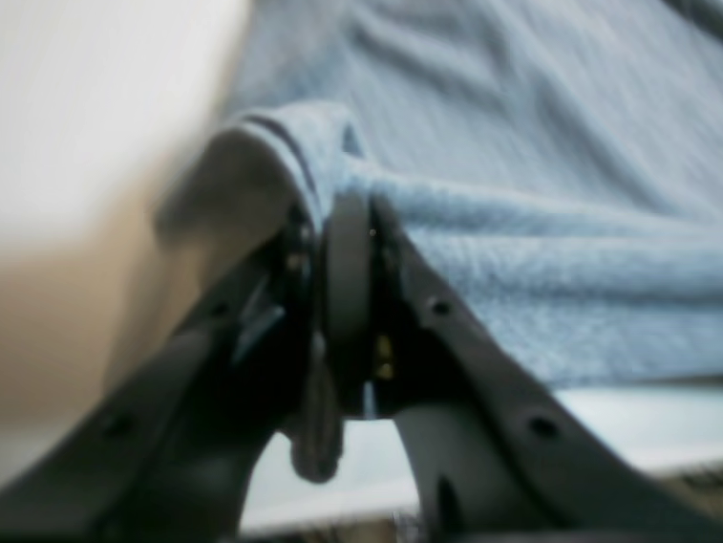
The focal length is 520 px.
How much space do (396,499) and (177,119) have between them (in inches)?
7.55

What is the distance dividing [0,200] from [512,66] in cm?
23.8

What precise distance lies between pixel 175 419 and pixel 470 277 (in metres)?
0.16

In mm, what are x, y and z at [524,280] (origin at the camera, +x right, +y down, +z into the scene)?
(65, 4, 212)

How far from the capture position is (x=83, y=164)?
223 mm

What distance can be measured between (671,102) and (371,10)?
0.16 m

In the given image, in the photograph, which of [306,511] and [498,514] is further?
[306,511]

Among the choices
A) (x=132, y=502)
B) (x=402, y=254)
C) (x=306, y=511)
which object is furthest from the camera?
(x=306, y=511)

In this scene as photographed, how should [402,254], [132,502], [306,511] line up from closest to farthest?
[132,502] → [402,254] → [306,511]

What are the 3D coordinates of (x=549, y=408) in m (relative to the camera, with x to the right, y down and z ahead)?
(0.024, 0.017, 0.067)

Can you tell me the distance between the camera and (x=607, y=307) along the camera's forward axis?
22.1 centimetres

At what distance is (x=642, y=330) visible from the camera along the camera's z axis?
0.731ft

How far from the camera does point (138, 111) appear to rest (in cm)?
23.2

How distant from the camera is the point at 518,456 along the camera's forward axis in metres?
0.06

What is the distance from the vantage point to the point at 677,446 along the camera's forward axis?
23.1cm

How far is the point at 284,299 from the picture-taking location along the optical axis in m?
0.09

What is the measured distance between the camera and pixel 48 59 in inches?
8.92

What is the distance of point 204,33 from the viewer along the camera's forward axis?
0.24 m

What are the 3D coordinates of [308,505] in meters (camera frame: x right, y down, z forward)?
(-0.021, 0.093, 0.208)

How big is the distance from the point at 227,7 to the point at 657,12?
22.8 cm

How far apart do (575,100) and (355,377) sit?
0.20 metres

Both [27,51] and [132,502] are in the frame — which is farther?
[27,51]
